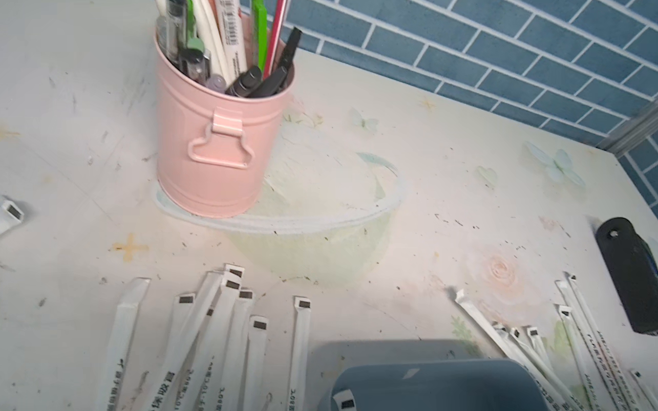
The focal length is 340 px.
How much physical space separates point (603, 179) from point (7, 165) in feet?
2.816

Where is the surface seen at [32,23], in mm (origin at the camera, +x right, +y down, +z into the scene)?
(-291, -165, 341)

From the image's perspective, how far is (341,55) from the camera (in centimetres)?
55.9

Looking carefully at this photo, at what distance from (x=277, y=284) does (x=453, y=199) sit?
0.269 metres

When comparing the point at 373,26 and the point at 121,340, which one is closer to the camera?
the point at 121,340

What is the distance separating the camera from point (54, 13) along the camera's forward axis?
0.361m

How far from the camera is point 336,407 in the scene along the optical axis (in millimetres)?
236

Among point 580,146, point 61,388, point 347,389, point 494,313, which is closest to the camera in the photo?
point 61,388

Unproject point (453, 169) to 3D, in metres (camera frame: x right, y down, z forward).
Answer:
(0.167, -0.042, 0.489)

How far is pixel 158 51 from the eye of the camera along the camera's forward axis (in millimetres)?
210

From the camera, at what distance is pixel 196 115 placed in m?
0.221

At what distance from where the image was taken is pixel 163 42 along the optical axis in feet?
0.689

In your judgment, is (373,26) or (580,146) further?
(580,146)

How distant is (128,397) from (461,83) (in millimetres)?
633

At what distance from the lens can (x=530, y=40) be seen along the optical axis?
1.948ft

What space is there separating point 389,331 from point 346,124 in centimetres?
25.1

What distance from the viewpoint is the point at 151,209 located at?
273 millimetres

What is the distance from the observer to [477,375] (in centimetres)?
28.9

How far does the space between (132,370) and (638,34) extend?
0.816 m

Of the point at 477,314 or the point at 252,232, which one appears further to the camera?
the point at 477,314

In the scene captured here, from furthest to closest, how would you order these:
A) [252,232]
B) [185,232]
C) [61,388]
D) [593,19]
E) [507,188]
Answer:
1. [593,19]
2. [507,188]
3. [252,232]
4. [185,232]
5. [61,388]

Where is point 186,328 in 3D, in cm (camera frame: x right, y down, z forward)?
(-10.1, 8.2, 22.8)

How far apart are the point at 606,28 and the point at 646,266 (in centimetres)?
35.6
